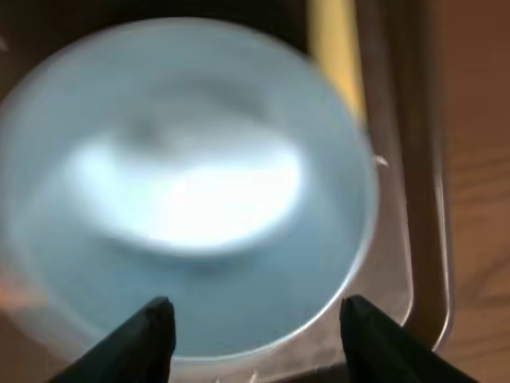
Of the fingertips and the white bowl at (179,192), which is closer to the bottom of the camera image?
The fingertips are closer to the bottom edge than the white bowl at (179,192).
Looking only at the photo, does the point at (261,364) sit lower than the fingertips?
Yes.
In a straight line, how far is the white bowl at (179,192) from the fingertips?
Looks like 7.5 cm.
